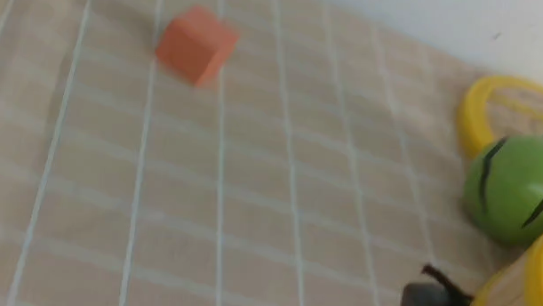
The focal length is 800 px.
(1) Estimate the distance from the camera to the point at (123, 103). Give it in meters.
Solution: 0.469 metres from the camera.
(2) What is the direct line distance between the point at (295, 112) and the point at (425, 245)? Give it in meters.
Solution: They're about 0.123 metres apart.
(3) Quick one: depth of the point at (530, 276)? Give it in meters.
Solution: It's 0.434 metres away.
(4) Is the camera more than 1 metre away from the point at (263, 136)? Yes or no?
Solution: no
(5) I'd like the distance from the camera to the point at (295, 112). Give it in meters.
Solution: Around 0.551 metres.
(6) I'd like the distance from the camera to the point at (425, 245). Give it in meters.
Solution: Looks like 0.518 metres.
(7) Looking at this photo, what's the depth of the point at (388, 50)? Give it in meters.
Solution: Maybe 0.689 metres.
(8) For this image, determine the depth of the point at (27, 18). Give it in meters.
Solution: Estimated at 0.482 metres.
